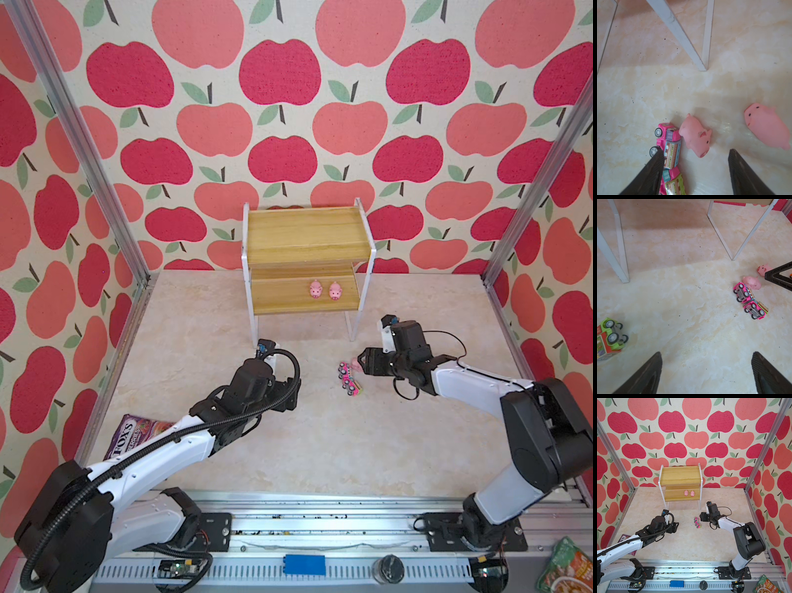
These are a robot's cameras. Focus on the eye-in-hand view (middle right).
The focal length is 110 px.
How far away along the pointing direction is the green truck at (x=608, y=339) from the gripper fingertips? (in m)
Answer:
0.051 metres
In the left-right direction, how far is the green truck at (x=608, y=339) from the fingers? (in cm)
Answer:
Left 14.4 centimetres
